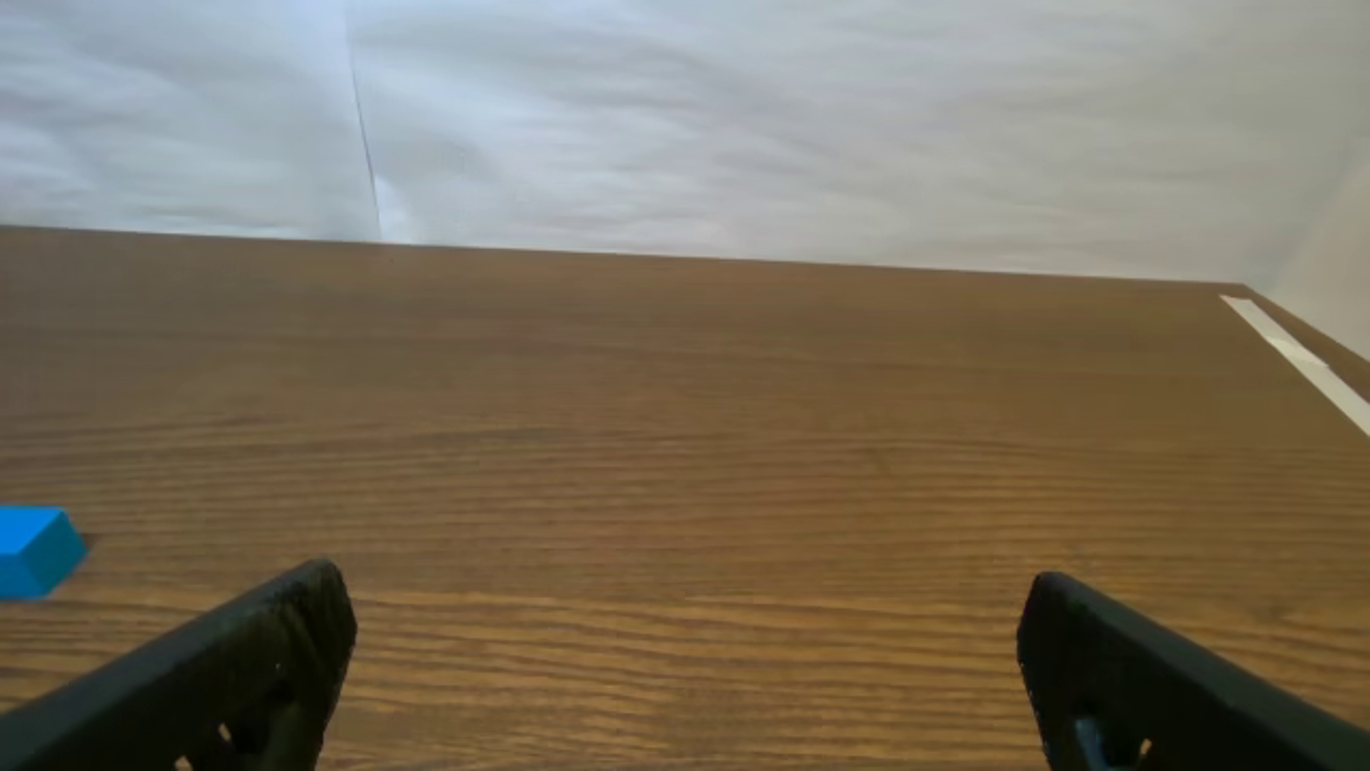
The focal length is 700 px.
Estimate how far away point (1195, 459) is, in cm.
41.8
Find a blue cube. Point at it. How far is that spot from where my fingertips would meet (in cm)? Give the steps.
Where the fingertips would meet: pixel (684, 608), depth ≈ 9.9 cm
Blue cube: pixel (33, 549), depth ≈ 28.1 cm
Ahead = object depth − fingertip depth = 28.1 − 9.9 = 18.2 cm
Right of the fingertips ≈ -26.3 cm
Down from the fingertips ≈ 3.3 cm
Distance = √(ahead² + right² + down²) = √(18.2² + (-26.3)² + 3.3²) = 32.2 cm
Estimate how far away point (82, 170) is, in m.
0.576
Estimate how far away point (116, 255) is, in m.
0.563
